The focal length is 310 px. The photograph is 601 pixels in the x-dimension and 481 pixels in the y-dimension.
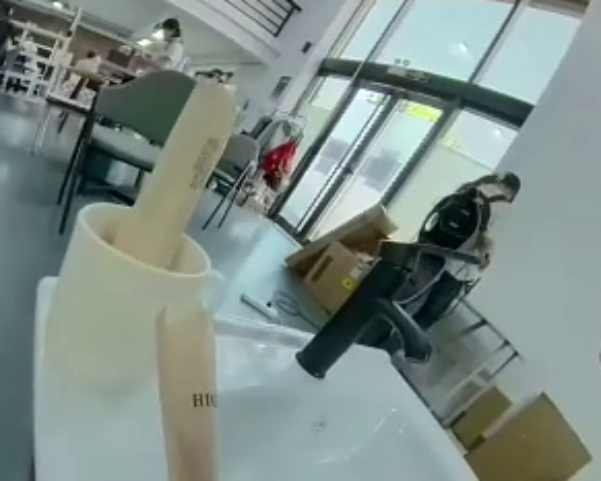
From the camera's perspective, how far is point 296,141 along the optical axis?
466.9cm

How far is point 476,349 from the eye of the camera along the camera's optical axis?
85.27 inches

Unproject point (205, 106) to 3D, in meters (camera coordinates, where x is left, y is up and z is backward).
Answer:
(0.057, 0.091, -0.203)

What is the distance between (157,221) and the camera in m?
0.190

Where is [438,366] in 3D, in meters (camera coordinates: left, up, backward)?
(-1.108, -0.888, -2.312)

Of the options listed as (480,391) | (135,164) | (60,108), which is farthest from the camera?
(480,391)

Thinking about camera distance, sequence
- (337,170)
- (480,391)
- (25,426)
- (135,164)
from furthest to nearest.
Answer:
1. (337,170)
2. (480,391)
3. (135,164)
4. (25,426)

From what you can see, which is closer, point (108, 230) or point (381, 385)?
point (108, 230)

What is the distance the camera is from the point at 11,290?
2.289 ft

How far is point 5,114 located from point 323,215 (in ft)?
13.022

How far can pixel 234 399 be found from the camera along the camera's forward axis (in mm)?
242

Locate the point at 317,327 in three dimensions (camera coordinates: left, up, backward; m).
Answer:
(-0.125, -0.562, -2.066)

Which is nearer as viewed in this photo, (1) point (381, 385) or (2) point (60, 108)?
(1) point (381, 385)

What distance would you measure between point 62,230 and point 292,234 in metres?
3.589

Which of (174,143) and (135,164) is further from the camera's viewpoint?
(135,164)

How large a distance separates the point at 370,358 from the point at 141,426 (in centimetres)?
45.9

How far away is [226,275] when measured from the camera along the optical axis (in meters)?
1.849

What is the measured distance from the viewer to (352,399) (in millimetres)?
387

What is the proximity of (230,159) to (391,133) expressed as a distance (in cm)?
240.1

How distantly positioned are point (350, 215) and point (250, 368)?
3934mm

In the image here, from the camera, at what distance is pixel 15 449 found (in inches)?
14.01

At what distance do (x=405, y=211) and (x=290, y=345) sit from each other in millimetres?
3535

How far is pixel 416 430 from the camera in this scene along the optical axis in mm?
439
